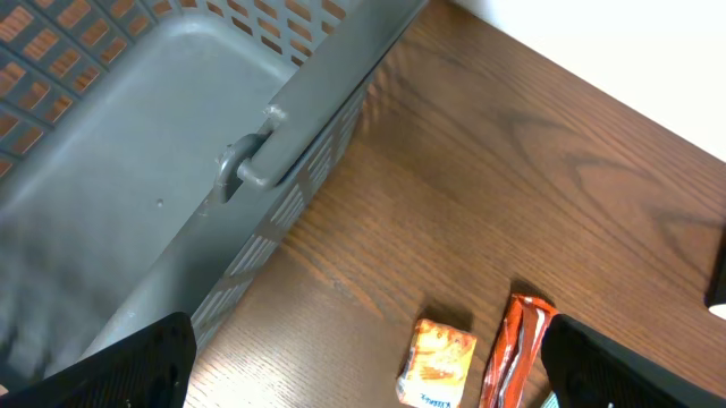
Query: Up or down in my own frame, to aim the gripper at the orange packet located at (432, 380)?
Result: down
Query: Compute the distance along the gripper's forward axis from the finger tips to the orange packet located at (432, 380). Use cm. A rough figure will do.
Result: approximately 15cm
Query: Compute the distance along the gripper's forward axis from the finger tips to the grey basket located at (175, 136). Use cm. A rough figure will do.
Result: approximately 26cm
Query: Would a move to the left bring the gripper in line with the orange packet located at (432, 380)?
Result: no
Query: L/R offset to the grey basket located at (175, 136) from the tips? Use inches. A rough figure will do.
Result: 7in to the left
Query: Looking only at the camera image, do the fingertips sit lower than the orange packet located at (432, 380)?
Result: no
